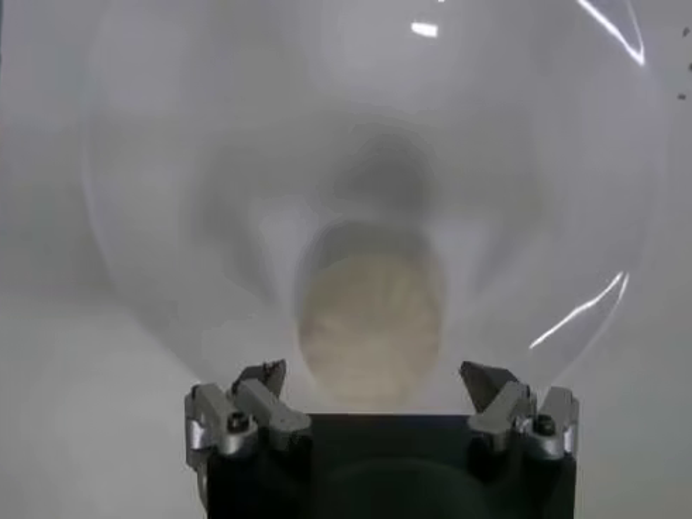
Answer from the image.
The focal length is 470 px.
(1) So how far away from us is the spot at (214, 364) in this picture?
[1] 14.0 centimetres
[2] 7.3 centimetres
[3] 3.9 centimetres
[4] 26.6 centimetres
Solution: [4] 26.6 centimetres
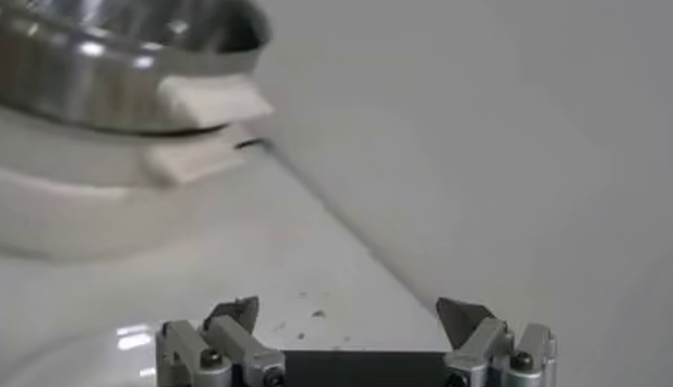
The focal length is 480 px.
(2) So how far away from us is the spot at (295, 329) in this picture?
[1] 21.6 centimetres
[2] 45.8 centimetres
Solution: [2] 45.8 centimetres
